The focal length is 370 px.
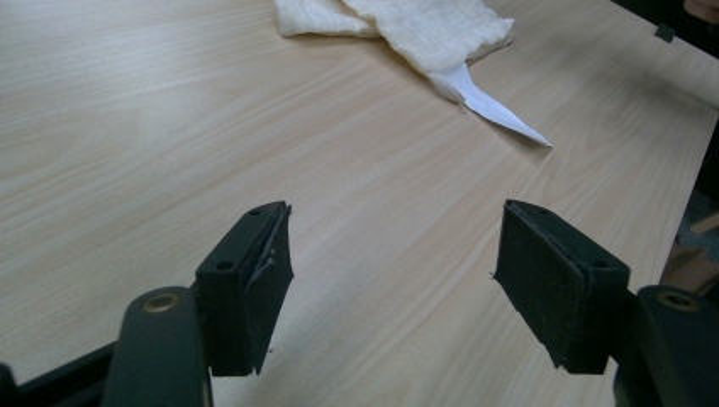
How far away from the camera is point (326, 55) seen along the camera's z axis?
0.848ft

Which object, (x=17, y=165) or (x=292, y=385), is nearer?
(x=292, y=385)

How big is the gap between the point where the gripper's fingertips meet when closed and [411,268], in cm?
6.9

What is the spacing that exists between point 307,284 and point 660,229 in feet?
0.76

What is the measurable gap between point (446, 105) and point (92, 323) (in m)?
0.23

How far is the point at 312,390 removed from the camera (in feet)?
0.45

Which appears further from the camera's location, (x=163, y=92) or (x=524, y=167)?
(x=524, y=167)

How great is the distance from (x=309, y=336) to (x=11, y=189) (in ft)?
0.46

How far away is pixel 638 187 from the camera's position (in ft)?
0.84

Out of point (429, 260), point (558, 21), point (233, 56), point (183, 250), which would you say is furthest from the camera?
point (558, 21)

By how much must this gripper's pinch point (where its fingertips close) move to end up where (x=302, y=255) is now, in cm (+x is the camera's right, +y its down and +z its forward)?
(-3.6, 1.6, 5.4)

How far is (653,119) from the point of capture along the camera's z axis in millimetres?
318

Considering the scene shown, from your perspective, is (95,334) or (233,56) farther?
(233,56)

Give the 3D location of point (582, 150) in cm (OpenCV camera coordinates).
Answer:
(16.2, -3.9, 26.6)

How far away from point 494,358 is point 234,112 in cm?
18.2

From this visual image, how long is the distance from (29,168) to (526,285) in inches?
7.94

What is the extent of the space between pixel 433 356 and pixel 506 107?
18.9 cm

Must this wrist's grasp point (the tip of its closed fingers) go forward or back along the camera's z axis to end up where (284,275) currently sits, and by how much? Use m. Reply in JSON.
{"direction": "back", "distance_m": 0.019}

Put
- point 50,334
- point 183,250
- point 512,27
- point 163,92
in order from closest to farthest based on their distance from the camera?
point 50,334, point 183,250, point 163,92, point 512,27

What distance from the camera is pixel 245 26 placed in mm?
256

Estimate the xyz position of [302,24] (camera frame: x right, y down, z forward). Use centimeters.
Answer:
(-4.1, -12.9, 26.3)

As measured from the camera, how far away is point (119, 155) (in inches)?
6.87

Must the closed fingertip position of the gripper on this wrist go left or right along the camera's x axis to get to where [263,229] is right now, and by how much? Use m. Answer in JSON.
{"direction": "left", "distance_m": 0.031}

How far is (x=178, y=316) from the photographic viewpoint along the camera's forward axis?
62mm

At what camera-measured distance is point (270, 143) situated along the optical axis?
0.20m

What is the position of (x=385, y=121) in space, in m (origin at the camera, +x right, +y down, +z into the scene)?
(0.016, -0.052, 0.233)

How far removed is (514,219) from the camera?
0.09 m
